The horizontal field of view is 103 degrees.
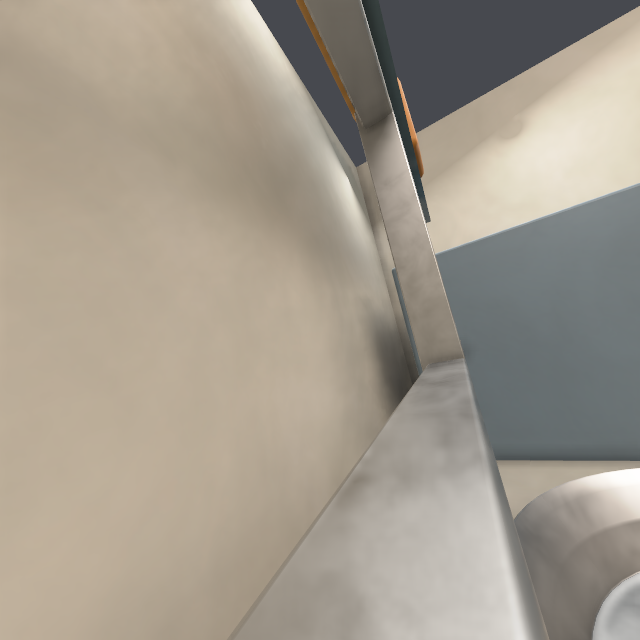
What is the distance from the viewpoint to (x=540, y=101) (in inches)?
44.37

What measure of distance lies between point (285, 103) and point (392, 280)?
0.94 m

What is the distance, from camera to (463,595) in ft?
0.17

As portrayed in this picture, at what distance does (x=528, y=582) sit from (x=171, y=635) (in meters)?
0.33

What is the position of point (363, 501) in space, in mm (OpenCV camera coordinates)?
(15, 64, 88)

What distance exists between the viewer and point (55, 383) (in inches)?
7.78

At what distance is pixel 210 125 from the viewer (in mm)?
441

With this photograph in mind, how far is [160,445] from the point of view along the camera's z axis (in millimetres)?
250

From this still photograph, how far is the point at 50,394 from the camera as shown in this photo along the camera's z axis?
0.19 meters

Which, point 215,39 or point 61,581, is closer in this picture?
point 61,581

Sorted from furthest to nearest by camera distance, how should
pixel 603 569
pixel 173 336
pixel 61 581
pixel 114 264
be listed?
1. pixel 603 569
2. pixel 173 336
3. pixel 114 264
4. pixel 61 581

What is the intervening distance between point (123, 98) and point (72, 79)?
53 millimetres

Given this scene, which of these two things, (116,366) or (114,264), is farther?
(114,264)

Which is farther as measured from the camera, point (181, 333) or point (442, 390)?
point (181, 333)

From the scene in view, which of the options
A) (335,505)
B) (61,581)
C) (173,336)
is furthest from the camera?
(173,336)

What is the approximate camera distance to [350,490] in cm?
9.7

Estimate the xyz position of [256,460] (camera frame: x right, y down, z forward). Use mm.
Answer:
(-87, 193, 346)

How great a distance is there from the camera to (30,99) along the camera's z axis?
22.9 cm

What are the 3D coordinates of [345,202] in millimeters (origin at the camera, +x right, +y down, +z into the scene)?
(112, -517, 1109)

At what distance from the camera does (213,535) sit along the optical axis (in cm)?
27.2

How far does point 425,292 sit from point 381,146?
0.974 ft

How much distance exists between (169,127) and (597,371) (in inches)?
37.02

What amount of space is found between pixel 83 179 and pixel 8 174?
0.05 m
